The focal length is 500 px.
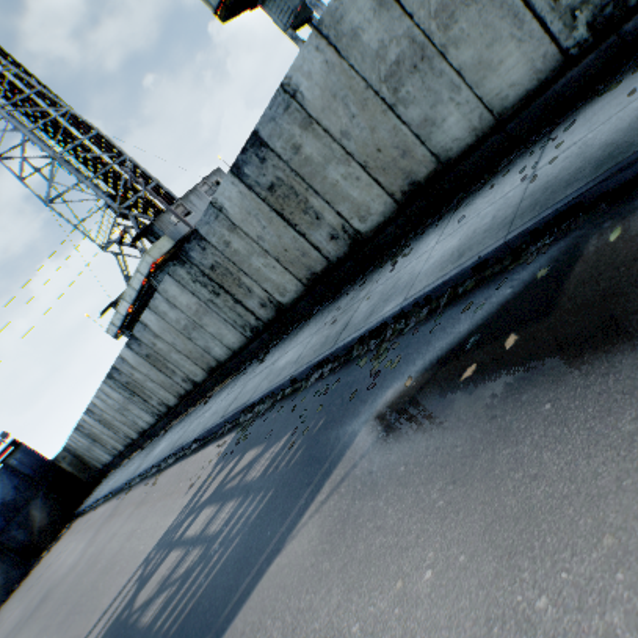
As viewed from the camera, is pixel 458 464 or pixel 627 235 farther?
pixel 627 235

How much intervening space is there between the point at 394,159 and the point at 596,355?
6462 millimetres

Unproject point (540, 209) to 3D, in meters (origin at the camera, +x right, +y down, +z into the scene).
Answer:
(2.32, -1.14, 5.05)

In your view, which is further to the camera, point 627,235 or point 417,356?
point 417,356

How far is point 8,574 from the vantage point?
109 feet

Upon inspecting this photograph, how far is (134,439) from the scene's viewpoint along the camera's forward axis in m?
27.9

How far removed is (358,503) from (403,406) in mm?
1091

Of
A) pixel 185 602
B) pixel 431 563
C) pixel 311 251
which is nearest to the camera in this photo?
pixel 431 563

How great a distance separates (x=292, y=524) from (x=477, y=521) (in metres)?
2.68

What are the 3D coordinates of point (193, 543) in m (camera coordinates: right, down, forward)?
(-1.81, 3.33, 7.55)

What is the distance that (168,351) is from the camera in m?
18.3

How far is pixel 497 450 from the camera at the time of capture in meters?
3.15

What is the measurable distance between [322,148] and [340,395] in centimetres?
485

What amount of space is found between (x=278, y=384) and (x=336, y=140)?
4.62 meters

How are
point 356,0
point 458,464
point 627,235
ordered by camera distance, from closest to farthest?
1. point 458,464
2. point 627,235
3. point 356,0

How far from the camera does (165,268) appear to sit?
108ft

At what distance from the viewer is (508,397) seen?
11.4 ft

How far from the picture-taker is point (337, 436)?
579 centimetres

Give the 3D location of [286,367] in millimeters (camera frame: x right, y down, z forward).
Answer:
(-626, 1024, 10461)

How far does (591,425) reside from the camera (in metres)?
2.61

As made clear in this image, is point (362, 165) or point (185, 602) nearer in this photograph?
point (185, 602)

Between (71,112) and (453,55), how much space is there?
119 feet

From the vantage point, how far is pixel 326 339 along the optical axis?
9155mm
